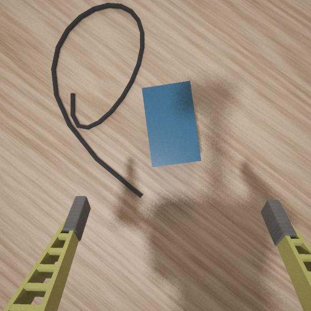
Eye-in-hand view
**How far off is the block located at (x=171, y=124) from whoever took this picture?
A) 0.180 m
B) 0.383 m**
A) 0.180 m

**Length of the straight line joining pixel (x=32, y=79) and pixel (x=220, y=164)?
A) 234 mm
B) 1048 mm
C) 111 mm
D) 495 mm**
A) 234 mm

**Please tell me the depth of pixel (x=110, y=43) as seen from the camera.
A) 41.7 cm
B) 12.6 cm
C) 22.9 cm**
C) 22.9 cm

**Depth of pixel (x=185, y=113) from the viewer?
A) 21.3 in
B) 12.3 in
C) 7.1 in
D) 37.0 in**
C) 7.1 in

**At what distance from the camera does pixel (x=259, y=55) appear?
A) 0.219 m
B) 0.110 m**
A) 0.219 m

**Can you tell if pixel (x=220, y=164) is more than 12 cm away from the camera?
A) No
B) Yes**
B) Yes

